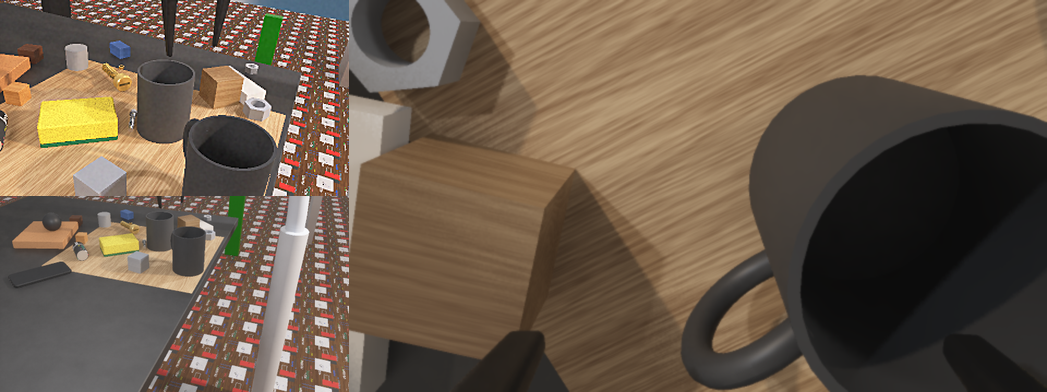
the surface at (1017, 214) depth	19cm
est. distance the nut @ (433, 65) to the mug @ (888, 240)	17cm
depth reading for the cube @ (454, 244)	19cm
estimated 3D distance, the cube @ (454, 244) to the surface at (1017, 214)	17cm
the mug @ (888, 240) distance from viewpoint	24cm
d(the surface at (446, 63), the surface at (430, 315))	8cm
